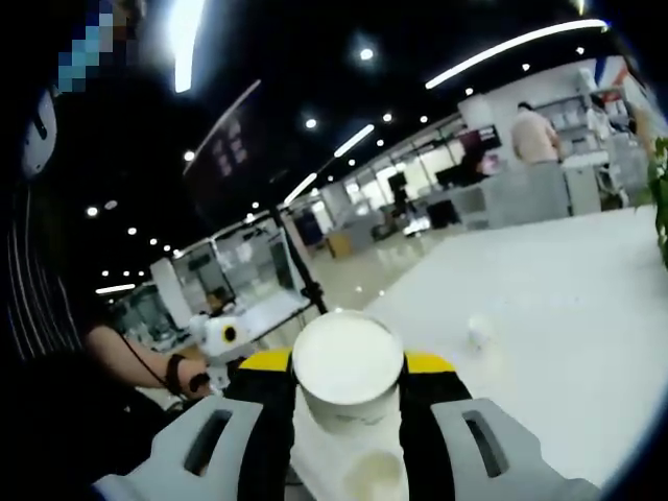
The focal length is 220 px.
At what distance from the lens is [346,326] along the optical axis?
0.349 feet

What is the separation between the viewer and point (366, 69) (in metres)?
2.371

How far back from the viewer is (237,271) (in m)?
5.476

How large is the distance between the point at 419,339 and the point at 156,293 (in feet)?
22.263

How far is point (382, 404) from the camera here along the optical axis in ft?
0.283

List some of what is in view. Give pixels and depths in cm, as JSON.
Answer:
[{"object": "paper cup", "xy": [349, 373], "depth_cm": 8.7}]

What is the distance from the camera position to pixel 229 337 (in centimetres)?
27.2

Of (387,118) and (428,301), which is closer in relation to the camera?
(428,301)

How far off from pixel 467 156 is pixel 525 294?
2.606 m

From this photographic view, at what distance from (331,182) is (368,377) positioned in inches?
231.99

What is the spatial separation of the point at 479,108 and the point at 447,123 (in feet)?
3.837

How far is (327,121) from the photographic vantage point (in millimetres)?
3551

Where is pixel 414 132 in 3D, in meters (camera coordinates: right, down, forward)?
(1.855, -3.250, 5.052)

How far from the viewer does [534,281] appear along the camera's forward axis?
44.2cm

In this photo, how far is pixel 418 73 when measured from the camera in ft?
8.768

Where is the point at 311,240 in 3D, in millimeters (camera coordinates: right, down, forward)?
(-888, -361, 5838)

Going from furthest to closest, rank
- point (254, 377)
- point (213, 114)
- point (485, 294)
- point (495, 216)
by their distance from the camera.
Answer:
point (213, 114), point (495, 216), point (485, 294), point (254, 377)
